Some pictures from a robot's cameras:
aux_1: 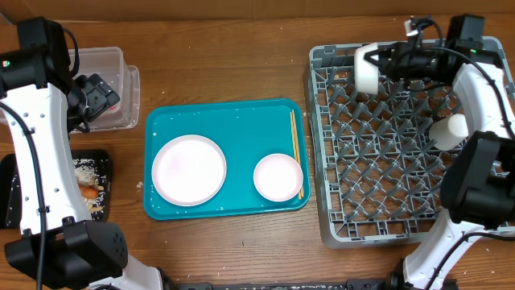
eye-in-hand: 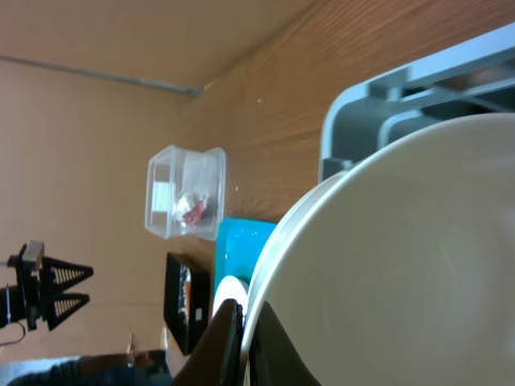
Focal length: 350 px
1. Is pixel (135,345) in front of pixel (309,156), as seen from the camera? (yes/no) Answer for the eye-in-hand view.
No
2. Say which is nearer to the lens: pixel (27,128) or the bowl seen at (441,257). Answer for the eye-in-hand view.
The bowl seen at (441,257)
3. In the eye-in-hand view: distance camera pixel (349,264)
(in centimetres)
12.0 cm
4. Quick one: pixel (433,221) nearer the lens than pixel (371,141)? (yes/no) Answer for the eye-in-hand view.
Yes
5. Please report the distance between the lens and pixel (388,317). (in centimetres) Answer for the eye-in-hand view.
13.0 cm
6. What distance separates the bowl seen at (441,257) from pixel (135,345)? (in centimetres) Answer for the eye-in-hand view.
109.6 cm
